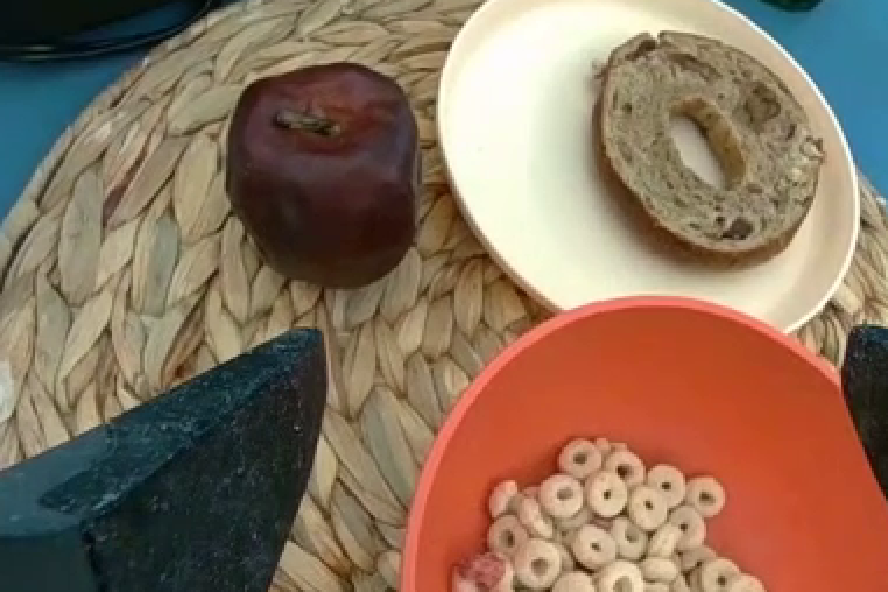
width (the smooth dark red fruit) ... 5.3 centimeters
